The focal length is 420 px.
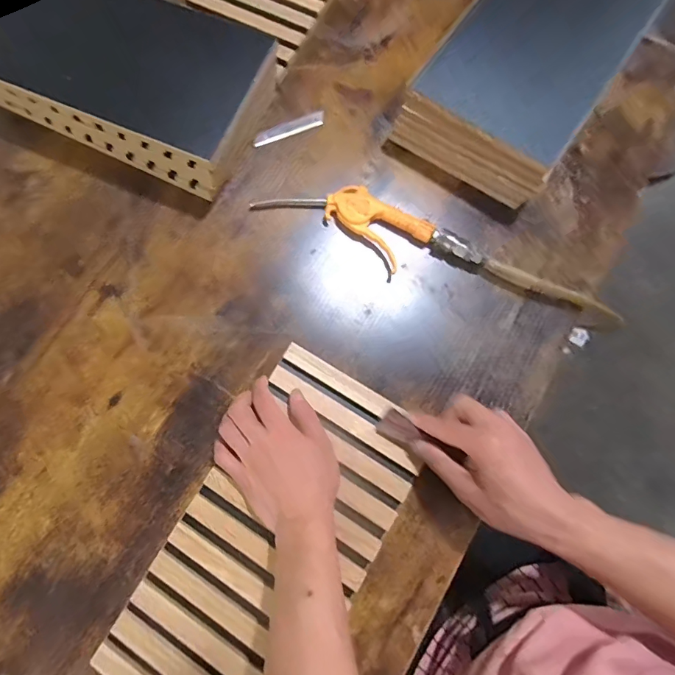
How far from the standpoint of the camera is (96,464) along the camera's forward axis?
0.453 m

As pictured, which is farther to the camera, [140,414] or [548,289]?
[548,289]

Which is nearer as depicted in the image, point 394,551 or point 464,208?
point 394,551

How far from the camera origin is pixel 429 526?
1.567 ft

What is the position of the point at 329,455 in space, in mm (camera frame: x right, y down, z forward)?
(-12, 114, 435)

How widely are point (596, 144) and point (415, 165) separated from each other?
0.774 feet

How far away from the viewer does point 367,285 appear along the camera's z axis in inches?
20.45

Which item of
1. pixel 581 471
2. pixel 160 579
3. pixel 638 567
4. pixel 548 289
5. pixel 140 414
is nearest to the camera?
pixel 638 567

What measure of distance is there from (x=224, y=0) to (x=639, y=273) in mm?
1337

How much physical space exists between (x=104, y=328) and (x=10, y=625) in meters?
0.314

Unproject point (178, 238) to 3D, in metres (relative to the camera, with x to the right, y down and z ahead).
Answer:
(-0.202, -0.125, 0.501)

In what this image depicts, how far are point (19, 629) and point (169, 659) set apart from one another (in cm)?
16.4

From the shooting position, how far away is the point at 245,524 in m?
0.442

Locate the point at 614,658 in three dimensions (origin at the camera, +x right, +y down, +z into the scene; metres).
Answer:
(0.199, 0.234, 0.364)

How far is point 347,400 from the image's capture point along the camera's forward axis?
0.472 m

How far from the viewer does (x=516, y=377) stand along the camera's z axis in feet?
1.700

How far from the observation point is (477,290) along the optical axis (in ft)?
1.738

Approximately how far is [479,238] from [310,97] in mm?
296

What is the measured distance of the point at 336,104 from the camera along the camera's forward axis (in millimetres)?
562

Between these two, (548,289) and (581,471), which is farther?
(581,471)

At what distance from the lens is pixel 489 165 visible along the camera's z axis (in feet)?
1.674

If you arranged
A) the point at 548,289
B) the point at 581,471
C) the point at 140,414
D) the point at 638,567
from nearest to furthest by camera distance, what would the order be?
the point at 638,567 → the point at 140,414 → the point at 548,289 → the point at 581,471

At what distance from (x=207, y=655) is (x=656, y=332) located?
4.966ft
